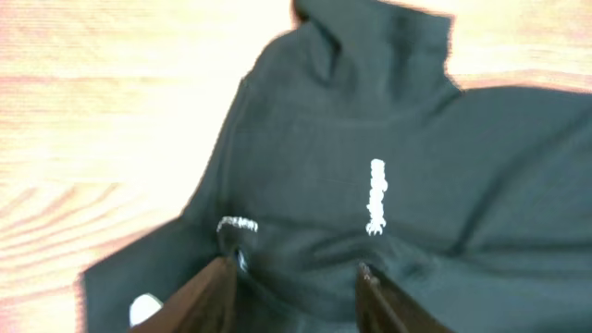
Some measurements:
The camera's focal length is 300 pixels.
> How far does the camera sit from the point at x=230, y=203?
24.1 centimetres
> The point at x=265, y=206 is how far from the point at x=272, y=279?
5.7 centimetres
> the camera and the point at x=272, y=279 more than 30 centimetres apart? (Y/N)
N
> depth of the point at x=439, y=65
27.8 centimetres
